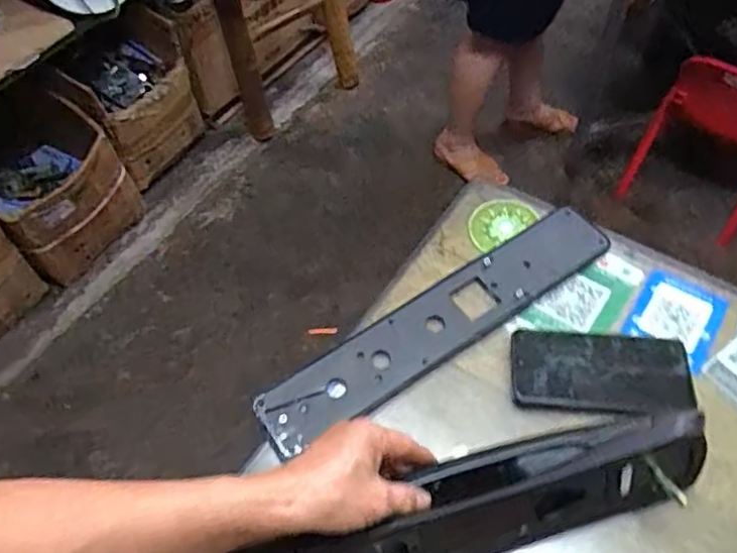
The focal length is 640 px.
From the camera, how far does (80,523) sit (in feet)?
1.222

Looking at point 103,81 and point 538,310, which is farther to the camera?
point 103,81

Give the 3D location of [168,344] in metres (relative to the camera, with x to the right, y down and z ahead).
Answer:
(-0.522, 0.178, 1.683)

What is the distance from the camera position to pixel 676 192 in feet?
6.007

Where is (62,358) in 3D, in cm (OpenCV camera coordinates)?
(-79.5, 21.3, 166.8)

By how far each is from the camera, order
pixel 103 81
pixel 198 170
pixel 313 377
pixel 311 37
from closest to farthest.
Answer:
pixel 313 377, pixel 103 81, pixel 198 170, pixel 311 37

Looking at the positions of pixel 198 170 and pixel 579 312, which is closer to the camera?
pixel 579 312

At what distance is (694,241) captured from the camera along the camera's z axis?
1.797 metres

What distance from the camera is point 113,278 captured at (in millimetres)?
1805

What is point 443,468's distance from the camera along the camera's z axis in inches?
20.47

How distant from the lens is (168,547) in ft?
1.289

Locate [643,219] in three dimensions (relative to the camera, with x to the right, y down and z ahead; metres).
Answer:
(0.805, -0.167, 1.888)

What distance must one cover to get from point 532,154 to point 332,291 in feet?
2.832

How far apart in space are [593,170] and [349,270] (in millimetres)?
895

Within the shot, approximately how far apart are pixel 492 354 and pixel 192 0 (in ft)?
5.890

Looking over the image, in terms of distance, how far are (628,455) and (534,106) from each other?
169.4 cm

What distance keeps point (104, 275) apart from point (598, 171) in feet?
4.996

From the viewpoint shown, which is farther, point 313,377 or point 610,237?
point 610,237

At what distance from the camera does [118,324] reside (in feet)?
5.667

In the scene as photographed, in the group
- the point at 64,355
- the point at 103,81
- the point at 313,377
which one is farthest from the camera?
the point at 103,81

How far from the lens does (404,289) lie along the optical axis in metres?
0.673

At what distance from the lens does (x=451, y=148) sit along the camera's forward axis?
1.911m

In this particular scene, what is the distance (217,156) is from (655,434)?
1.863 meters
